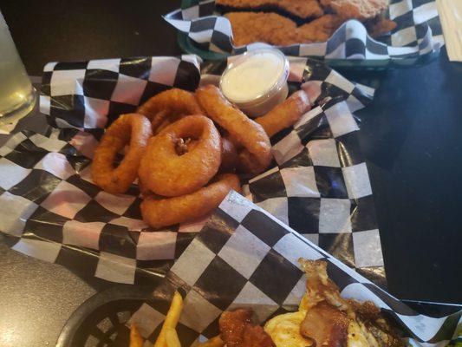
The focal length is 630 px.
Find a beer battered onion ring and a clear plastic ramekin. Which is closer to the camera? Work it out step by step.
Beer battered onion ring: pixel (188, 203), depth ~ 50.8 cm
Clear plastic ramekin: pixel (257, 81), depth ~ 60.7 cm
Depths: 50.8 < 60.7
Answer: beer battered onion ring
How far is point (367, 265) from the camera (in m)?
0.490
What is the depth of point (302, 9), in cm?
71.9
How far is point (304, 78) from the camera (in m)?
0.605
